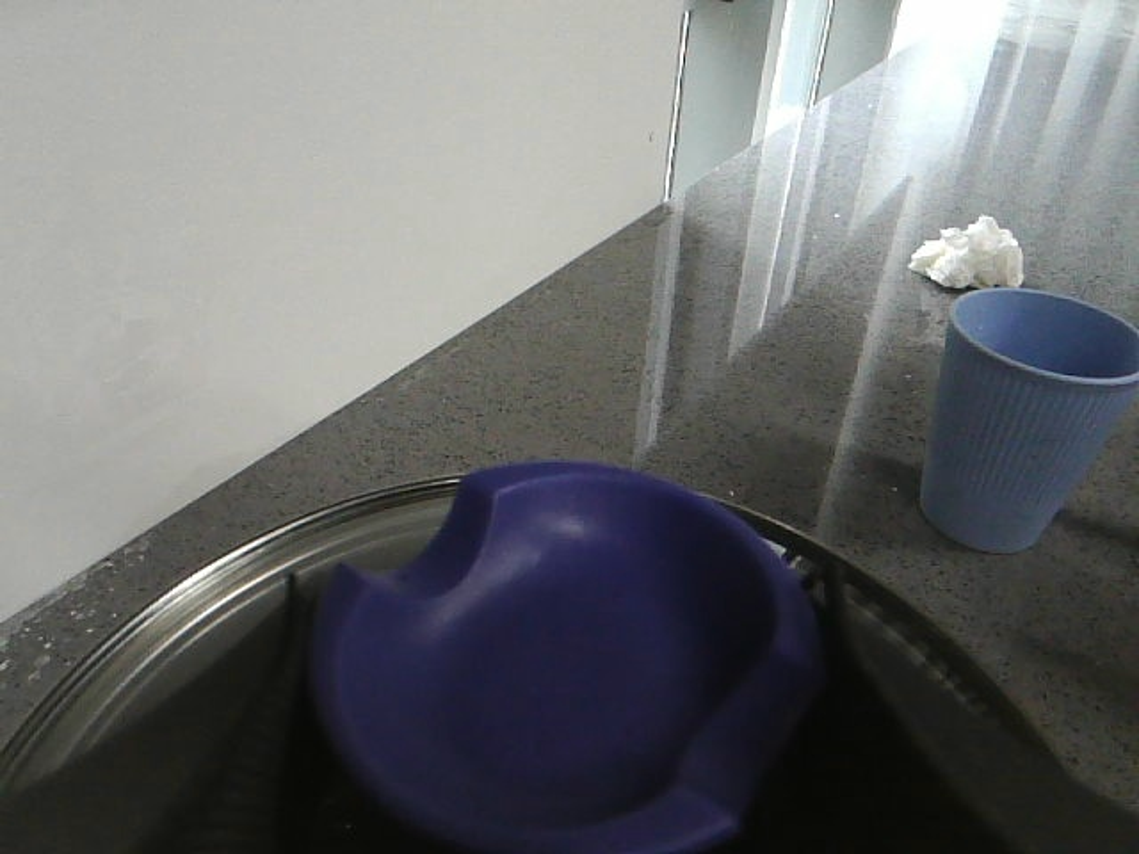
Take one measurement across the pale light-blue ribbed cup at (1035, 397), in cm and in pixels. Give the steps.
Real span ≈ 12.1 cm
Endpoints: (1008, 551), (1054, 294)
Apparent span = √((1054 − 1008)² + (551 − 294)²) = 261 px
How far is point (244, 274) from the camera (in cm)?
38.9
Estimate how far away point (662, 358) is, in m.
0.555
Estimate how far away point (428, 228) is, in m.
0.493
